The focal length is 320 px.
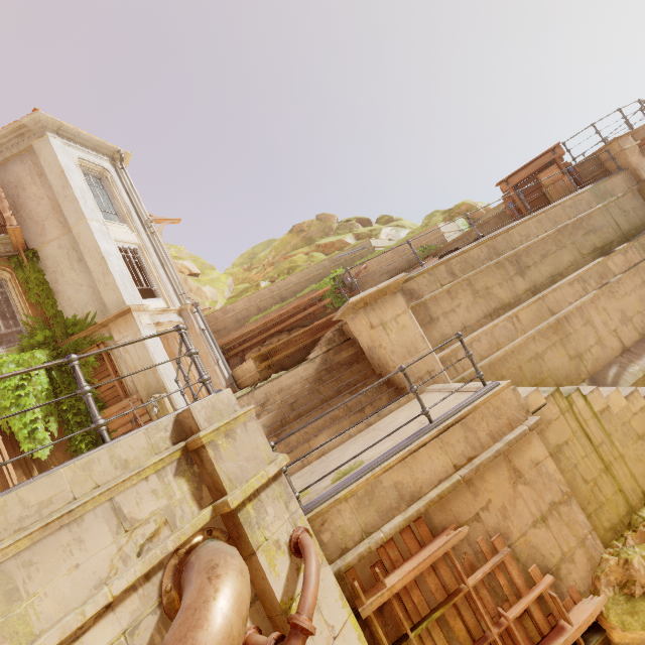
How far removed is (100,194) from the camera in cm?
1416

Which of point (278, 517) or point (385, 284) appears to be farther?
point (385, 284)

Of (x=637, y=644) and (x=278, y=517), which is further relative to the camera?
(x=637, y=644)

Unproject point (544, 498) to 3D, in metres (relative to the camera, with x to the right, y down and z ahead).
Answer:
(3.32, 2.63, 4.82)

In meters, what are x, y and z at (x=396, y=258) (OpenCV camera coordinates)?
(3.75, -3.24, 16.34)

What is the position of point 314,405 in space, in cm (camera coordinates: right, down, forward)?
(-18, 199, 772)

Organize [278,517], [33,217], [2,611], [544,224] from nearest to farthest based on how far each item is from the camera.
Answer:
[2,611], [278,517], [544,224], [33,217]

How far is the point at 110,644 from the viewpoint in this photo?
2.42 m

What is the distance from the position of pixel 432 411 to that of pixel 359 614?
2.99 metres

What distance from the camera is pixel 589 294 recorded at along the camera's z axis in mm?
9117

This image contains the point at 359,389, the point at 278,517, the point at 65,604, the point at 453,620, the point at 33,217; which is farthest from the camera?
the point at 33,217

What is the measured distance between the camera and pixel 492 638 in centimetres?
412

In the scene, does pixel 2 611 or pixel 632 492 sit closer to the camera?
pixel 2 611

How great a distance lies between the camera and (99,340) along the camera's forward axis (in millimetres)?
11633

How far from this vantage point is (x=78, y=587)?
2.44 metres

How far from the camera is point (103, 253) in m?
12.0

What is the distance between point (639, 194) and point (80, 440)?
2059 cm

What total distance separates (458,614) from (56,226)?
1627 centimetres

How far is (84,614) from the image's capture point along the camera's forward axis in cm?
233

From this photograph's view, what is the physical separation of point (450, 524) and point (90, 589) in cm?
414

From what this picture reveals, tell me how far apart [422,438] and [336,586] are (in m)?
2.08

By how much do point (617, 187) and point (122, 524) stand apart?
1527 cm

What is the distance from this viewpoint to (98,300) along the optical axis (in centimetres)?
1198
